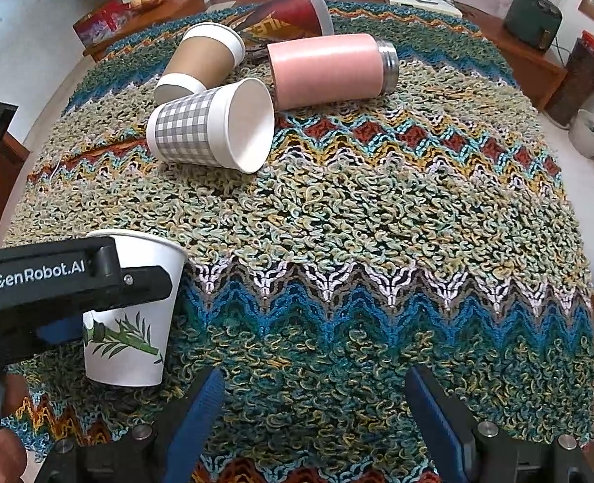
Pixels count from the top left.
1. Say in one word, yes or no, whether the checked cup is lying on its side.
Yes
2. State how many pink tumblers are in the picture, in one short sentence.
There is one pink tumbler.
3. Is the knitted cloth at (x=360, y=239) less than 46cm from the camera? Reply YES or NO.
YES
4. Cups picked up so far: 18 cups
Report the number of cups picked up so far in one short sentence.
So far, 18 cups have been picked up.
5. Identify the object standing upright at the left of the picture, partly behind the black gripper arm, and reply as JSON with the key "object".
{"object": "paper cup"}
